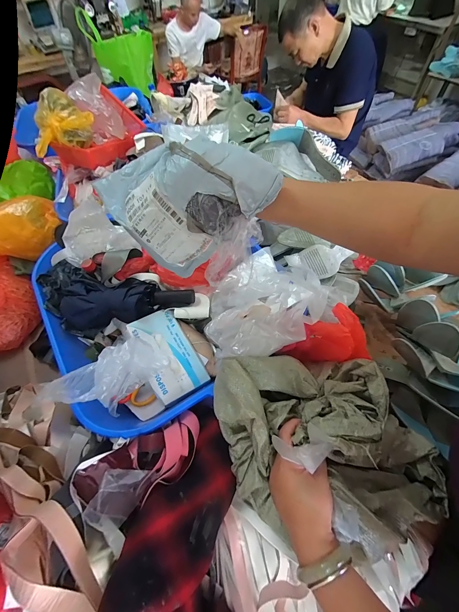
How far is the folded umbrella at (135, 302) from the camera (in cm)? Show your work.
Edges: (58, 307), (195, 299)
Real size: about 32.3 cm
Size in pixels = sqrt((195 - 58)^2 + (307 - 299)^2) = 137 px
Focal length: about 260 px
Distance = focal length * real size / size in pixels = 260 * 32.3 / 137 = 61.3 cm
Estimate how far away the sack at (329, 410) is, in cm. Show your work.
Edges: (231, 464), (442, 466)
Real size: about 32.1 cm
Size in pixels = sqrt((442 - 231)^2 + (466 - 464)^2) = 211 px
Distance = focal length * real size / size in pixels = 260 * 32.1 / 211 = 39.6 cm
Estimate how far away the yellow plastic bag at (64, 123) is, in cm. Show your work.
Edges: (44, 89), (44, 157)
Real size: about 22.6 cm
Size in pixels = 157 - 89 = 68 px
Distance = focal length * real size / size in pixels = 260 * 22.6 / 68 = 86.4 cm
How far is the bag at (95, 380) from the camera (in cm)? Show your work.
Edges: (41, 403), (145, 339)
Real size: about 23.2 cm
Size in pixels = sqrt((145 - 41)^2 + (403 - 339)^2) = 122 px
Distance = focal length * real size / size in pixels = 260 * 23.2 / 122 = 49.4 cm
